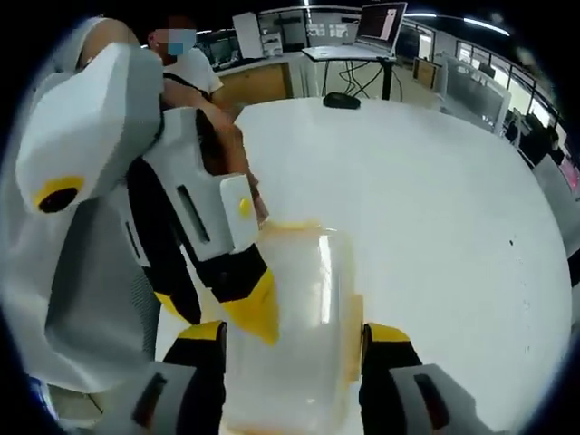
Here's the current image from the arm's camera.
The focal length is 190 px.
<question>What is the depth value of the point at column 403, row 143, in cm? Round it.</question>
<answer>32 cm.</answer>
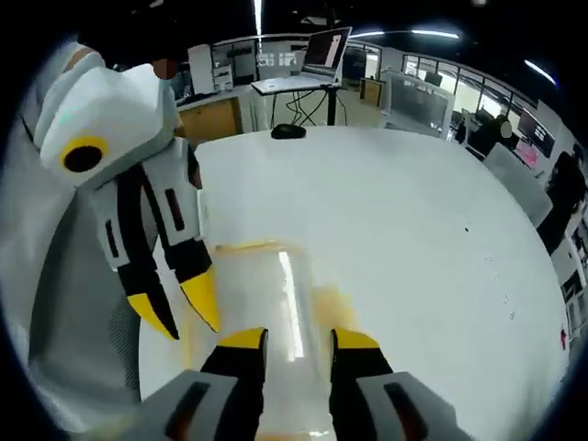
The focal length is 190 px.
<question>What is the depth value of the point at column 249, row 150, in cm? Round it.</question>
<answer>46 cm.</answer>
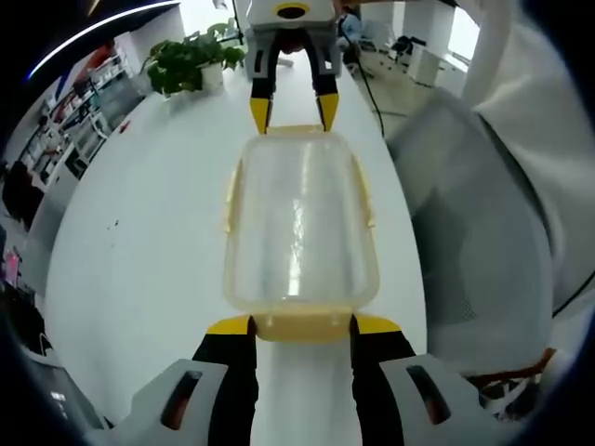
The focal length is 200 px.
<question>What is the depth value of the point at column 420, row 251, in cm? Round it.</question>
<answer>28 cm.</answer>
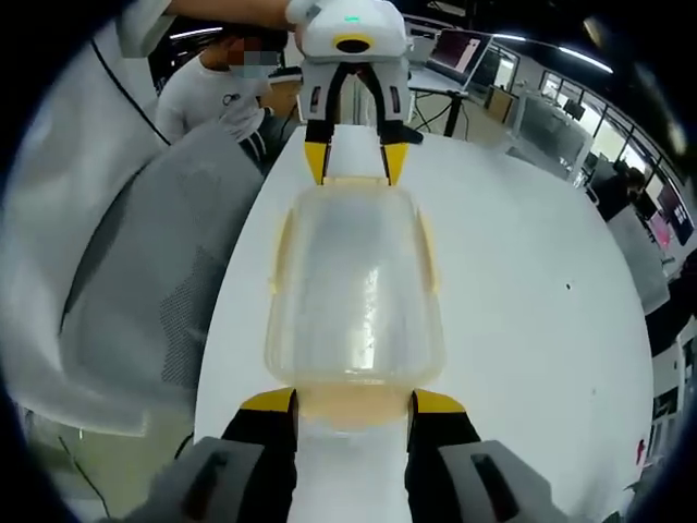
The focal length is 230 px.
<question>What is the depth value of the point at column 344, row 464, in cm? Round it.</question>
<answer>18 cm.</answer>
